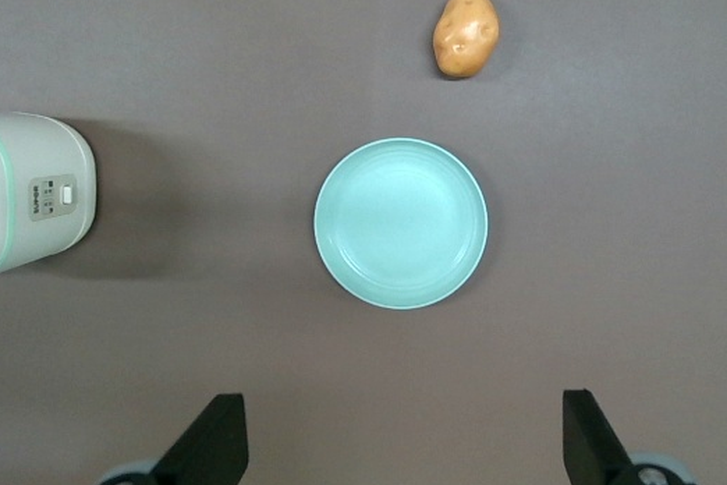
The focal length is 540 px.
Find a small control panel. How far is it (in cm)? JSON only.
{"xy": [52, 199], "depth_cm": 53.9}
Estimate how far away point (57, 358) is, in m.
0.658
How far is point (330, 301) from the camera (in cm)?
64.8
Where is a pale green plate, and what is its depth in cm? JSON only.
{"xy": [403, 223], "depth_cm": 62.6}
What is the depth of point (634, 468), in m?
0.097
